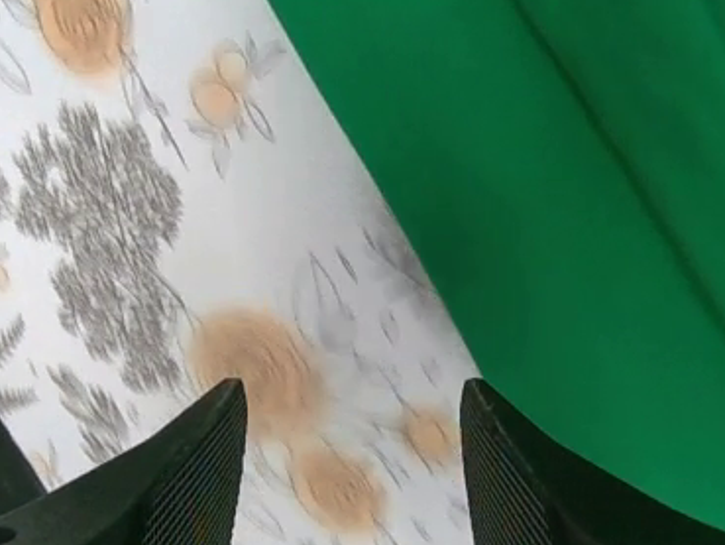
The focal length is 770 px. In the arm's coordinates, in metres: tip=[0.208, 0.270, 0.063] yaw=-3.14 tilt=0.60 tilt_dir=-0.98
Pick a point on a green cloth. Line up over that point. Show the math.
Green cloth: pixel (647, 67)
Spot straight below the gripper: (424, 305)
Error right in the image ≈ 0.045 m
Error up in the image ≈ 0.060 m
Image right, in the arm's axes = (cos(yaw), sin(yaw)) = (cos(-3.14), sin(-3.14)) = (-1.000, -0.002)
Image up, in the arm's axes = (-sin(yaw), cos(yaw)) = (0.002, -1.000)
Move = error right × image right + error up × image up = 0.045 × (-1.000, -0.002) + 0.060 × (0.002, -1.000) = (-0.045, -0.060) m
New position = tip + move = (0.208, 0.270) + (-0.045, -0.060) = (0.163, 0.210) m
Distance to move = √((-0.045)² + (-0.060)²) = 0.075 m
Lined up before the move (within 0.02 m)? 0.075 ≥ 0.02, so no
